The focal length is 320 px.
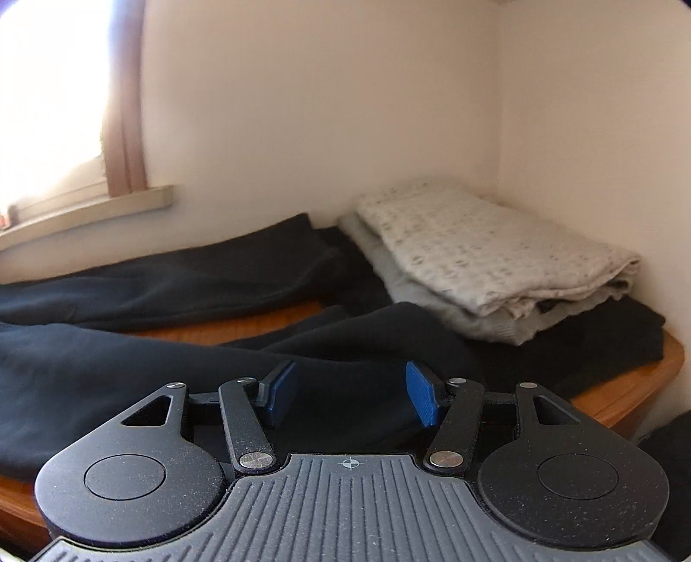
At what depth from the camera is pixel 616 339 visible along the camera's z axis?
226mm

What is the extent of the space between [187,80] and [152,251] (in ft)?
0.90

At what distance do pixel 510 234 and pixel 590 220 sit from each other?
16.3 cm

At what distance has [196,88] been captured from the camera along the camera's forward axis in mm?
357

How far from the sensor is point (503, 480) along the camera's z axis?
0.05m

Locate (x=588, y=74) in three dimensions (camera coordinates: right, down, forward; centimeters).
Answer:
(31.4, -29.3, 27.3)

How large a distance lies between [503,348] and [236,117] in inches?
17.38

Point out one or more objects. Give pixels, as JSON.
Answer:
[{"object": "wooden tabletop", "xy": [626, 390]}]

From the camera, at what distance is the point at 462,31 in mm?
407

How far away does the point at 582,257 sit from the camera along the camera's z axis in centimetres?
27.2

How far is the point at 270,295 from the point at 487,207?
0.933 feet

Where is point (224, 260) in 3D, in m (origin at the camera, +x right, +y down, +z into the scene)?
(-0.163, -0.039, 0.380)

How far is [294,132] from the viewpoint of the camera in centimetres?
42.8

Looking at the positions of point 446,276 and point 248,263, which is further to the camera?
point 248,263

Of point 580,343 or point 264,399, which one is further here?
point 580,343

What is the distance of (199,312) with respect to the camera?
286 mm

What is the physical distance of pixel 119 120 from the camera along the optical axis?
0.33 metres
